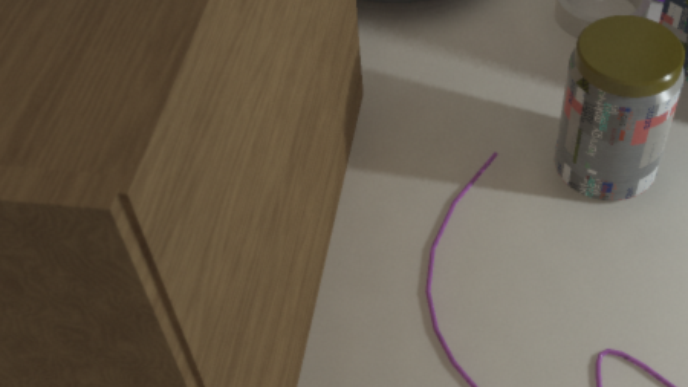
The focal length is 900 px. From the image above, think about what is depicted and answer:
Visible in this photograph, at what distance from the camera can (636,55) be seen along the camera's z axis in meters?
0.655

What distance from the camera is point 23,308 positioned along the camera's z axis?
38.6 centimetres

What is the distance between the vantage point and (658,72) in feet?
2.103

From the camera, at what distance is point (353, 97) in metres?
0.788

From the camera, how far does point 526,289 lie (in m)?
0.681
